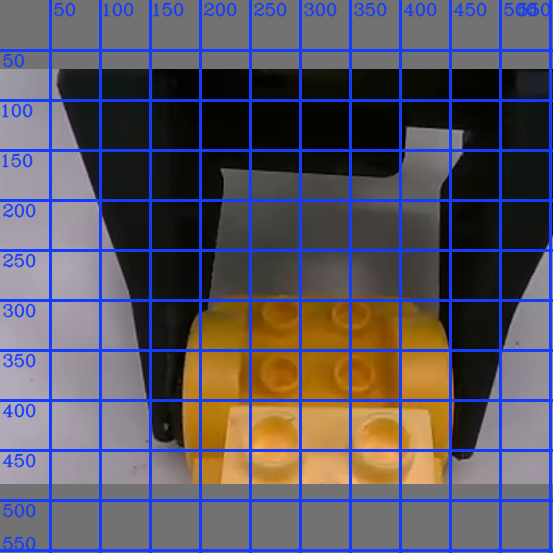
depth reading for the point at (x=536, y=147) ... 11 cm
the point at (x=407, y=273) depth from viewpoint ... 18 cm
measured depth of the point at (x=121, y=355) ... 16 cm
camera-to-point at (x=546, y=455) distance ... 14 cm
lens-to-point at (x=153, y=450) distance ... 15 cm
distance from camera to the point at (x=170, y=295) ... 13 cm
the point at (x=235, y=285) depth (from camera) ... 18 cm
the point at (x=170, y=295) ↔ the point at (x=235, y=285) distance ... 5 cm
